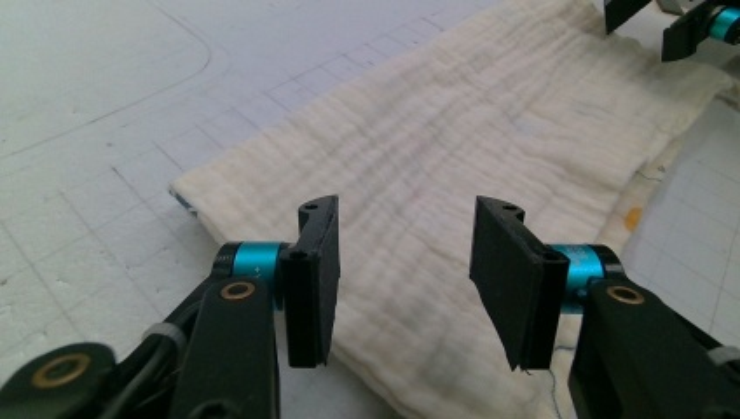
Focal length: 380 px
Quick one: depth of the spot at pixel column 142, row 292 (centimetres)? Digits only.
12.5
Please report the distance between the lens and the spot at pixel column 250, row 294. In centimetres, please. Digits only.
6.6
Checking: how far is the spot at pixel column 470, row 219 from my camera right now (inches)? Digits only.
6.3
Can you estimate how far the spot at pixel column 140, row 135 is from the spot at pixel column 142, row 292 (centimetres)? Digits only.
7.8
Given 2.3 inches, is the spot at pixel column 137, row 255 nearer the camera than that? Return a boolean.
False
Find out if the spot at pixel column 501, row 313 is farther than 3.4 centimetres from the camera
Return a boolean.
True
